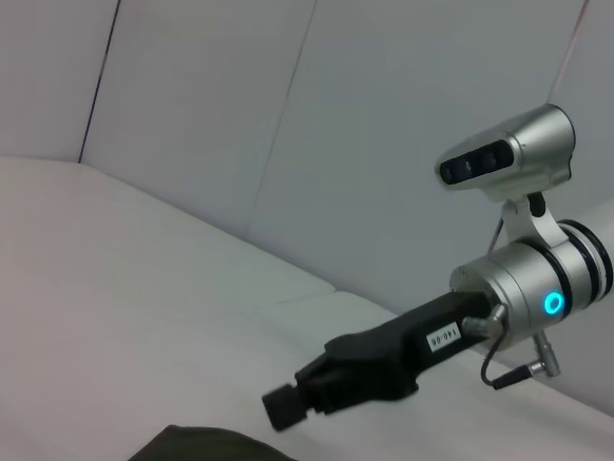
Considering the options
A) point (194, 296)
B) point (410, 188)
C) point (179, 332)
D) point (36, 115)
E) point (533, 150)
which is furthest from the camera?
point (36, 115)

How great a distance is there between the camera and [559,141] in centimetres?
43.1

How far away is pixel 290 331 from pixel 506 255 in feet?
1.030

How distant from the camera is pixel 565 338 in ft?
2.721

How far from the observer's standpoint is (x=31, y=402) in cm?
43.4

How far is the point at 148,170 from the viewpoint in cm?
115.9

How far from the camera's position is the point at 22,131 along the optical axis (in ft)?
3.575

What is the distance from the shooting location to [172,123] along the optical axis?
3.705 feet

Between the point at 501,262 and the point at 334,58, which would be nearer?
the point at 501,262

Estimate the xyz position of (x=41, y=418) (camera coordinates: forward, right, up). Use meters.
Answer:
(0.421, -0.171, -0.121)

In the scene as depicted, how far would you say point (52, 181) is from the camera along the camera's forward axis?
102.1cm

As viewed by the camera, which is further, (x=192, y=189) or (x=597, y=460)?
(x=192, y=189)

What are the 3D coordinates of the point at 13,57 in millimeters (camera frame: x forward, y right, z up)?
(1023, -461, 272)

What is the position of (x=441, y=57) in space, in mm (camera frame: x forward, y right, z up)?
(902, 188, 243)

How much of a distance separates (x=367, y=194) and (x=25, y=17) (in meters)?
0.600

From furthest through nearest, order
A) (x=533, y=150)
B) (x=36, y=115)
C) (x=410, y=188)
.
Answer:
(x=36, y=115), (x=410, y=188), (x=533, y=150)

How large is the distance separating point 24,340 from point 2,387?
0.247ft

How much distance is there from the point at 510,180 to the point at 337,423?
0.247 meters

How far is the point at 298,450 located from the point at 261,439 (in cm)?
2.9

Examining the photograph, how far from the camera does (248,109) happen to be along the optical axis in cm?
105.7

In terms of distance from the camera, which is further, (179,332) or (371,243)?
(371,243)

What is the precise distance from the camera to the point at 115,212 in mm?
971

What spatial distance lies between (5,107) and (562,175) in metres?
0.907
